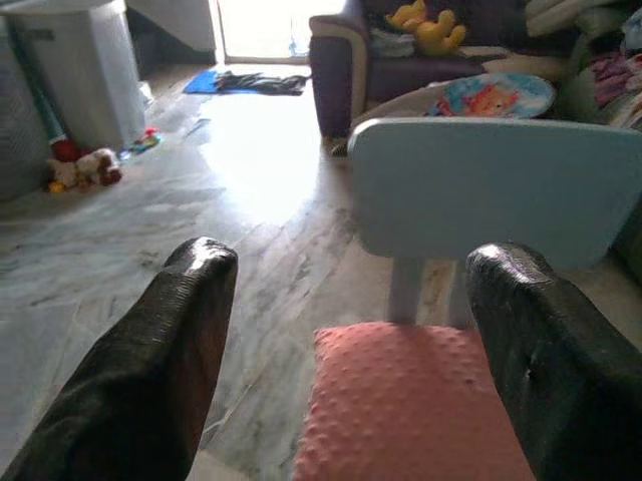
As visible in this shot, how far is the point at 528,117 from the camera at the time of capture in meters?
1.311

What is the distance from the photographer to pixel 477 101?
4.833 ft

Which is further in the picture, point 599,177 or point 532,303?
point 599,177

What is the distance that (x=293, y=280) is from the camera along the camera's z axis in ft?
3.803

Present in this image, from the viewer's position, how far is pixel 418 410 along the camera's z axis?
1.607 feet

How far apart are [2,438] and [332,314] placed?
0.738m

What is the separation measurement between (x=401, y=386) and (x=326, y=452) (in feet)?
0.395

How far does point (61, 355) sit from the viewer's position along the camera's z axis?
95.9cm

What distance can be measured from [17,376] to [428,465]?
0.937 meters

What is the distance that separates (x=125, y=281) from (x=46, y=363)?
0.277m

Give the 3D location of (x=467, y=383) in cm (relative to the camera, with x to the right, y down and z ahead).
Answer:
(17.8, 18.2, 51.6)

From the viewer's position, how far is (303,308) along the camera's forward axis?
1.079m

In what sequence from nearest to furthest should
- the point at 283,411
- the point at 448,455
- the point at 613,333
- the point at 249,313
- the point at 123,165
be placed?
the point at 613,333 → the point at 448,455 → the point at 283,411 → the point at 249,313 → the point at 123,165

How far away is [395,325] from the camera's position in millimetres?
594

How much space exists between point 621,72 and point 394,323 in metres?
1.169

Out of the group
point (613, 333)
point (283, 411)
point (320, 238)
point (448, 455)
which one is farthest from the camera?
point (320, 238)

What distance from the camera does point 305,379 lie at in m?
0.925

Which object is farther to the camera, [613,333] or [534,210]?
[534,210]

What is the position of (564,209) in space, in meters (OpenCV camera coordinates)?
(0.300, -0.037, 0.516)

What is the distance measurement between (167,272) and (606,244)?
23.62 inches

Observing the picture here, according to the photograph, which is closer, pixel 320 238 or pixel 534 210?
pixel 534 210

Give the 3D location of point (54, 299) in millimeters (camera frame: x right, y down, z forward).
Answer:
(-729, 161, 1091)

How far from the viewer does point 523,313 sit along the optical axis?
0.249 ft
